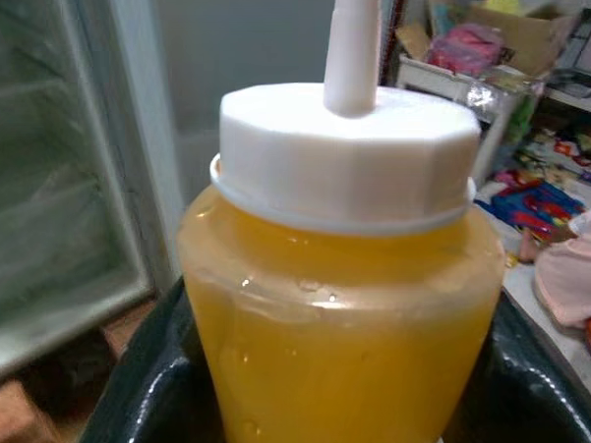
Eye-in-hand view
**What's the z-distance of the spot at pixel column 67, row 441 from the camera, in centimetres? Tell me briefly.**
79.4 cm.

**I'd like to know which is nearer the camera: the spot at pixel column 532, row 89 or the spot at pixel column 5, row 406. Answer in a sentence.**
The spot at pixel column 5, row 406 is the nearer one.

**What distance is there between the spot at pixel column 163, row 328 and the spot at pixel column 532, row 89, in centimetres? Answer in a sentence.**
That's roughly 160.3 cm.

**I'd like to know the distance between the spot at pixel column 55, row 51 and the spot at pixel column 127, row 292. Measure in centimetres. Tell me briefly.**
About 45.7 cm.

